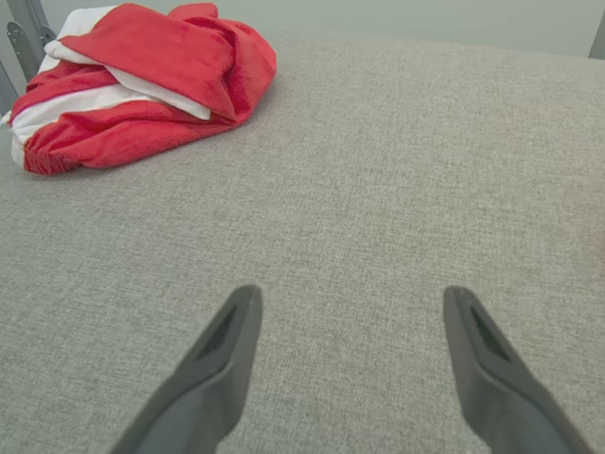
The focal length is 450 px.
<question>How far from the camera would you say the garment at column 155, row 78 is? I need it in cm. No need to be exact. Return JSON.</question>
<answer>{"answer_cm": 26}</answer>
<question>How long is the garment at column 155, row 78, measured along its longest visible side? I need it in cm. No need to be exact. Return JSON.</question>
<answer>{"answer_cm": 15}</answer>
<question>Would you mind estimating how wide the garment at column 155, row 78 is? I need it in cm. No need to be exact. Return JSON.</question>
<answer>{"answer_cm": 9}</answer>
